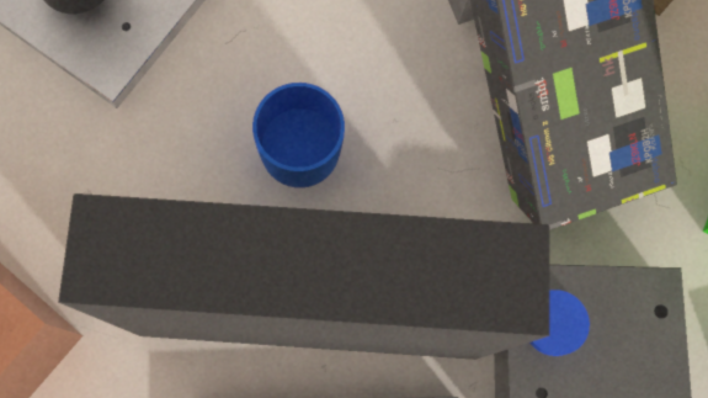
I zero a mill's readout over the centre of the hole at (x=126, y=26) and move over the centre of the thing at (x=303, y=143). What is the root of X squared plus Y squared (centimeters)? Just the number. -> 10
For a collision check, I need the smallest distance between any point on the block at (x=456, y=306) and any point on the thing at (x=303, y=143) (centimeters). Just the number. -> 4
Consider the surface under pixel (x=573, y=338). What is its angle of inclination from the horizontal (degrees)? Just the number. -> 0
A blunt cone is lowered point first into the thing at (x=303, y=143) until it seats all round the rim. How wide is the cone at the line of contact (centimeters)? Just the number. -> 3
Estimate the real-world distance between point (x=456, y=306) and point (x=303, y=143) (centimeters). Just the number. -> 16
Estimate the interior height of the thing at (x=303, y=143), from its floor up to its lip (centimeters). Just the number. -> 3
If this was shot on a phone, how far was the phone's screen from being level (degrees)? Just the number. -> 12
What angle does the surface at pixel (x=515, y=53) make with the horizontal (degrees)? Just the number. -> 39
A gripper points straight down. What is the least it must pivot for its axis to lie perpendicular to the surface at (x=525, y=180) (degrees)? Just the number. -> 90
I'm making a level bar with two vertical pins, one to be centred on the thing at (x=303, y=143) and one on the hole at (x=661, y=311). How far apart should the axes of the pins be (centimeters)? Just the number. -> 16
